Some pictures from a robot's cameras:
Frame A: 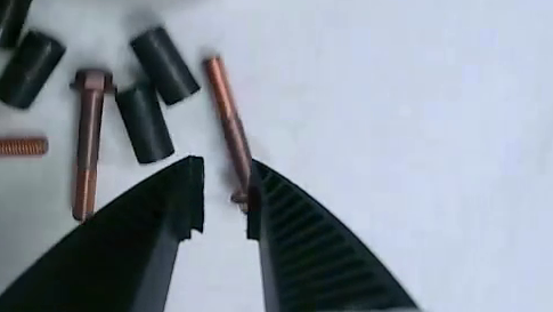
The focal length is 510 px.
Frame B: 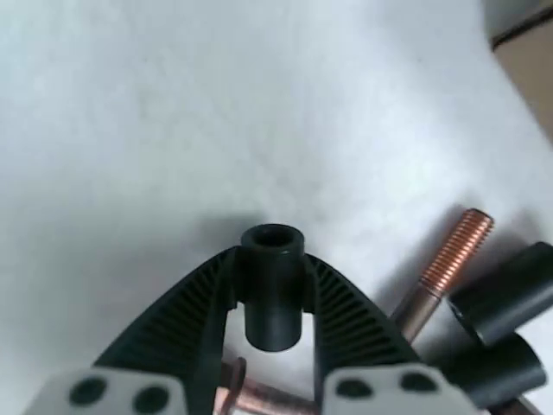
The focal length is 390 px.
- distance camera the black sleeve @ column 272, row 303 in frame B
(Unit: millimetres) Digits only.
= 118
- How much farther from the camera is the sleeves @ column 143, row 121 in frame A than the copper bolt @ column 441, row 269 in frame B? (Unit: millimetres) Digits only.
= 99
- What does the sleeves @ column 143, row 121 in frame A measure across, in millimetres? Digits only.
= 17
